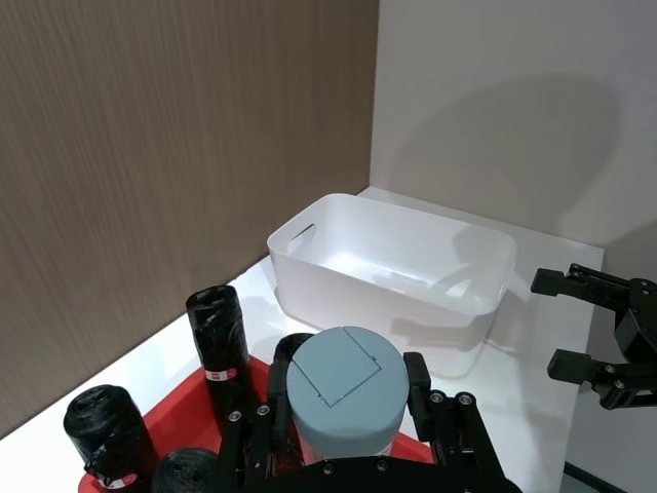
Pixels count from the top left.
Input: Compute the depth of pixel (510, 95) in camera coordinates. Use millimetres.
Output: Approx. 702 mm
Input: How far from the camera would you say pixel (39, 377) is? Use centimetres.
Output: Approx. 42.4 cm
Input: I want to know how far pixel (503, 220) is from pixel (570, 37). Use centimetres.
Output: Approx. 33.1 cm
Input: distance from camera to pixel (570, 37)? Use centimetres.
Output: Approx. 62.3 cm
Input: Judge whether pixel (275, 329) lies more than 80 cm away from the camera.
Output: No
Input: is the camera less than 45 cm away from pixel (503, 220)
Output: No
